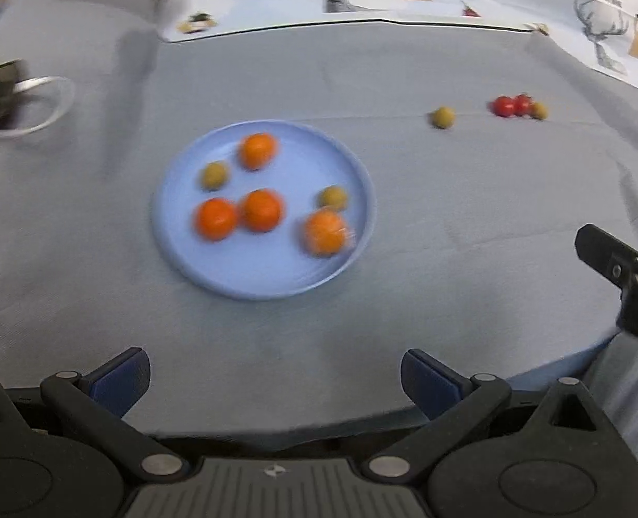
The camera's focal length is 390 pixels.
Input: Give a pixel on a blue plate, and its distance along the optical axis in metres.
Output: (185, 269), 0.31m
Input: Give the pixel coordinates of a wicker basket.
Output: wicker basket not found
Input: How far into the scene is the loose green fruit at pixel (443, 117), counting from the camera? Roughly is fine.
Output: 0.44m
